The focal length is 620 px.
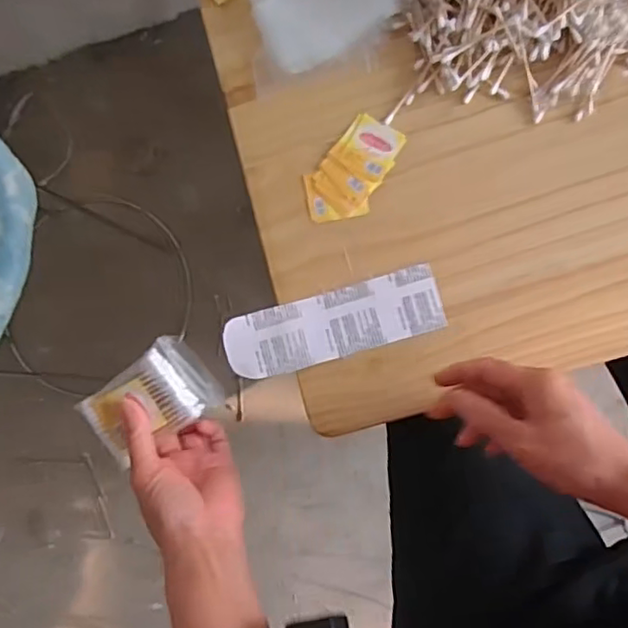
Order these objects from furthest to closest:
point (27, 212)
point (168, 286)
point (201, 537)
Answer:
point (168, 286) > point (27, 212) > point (201, 537)

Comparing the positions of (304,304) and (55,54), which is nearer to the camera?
(304,304)

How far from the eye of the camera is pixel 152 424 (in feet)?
1.469

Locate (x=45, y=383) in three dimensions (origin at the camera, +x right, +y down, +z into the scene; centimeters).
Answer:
(-44.2, 11.7, 103.6)

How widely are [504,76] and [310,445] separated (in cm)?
65.6

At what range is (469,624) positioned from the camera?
1.414 ft

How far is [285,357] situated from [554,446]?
0.725ft

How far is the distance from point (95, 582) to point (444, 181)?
878 mm

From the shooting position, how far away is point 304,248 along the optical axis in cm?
50.7

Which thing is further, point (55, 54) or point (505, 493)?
point (55, 54)

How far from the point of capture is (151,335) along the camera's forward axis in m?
1.030

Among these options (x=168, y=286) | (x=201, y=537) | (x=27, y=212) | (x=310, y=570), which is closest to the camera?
(x=201, y=537)

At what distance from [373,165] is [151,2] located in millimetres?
758

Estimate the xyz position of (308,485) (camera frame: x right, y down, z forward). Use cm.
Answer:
(-0.8, 27.3, 97.0)

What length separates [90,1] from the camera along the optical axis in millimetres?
1039

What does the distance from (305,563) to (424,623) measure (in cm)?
51.2

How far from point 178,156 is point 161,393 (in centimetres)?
71.9

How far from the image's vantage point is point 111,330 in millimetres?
1034

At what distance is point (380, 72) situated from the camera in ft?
1.673

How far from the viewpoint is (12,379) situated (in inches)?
40.91

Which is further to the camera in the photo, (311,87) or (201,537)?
(311,87)

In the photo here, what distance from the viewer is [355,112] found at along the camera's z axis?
511mm

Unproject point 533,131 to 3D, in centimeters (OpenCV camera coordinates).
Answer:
(17.2, -14.2, 48.4)
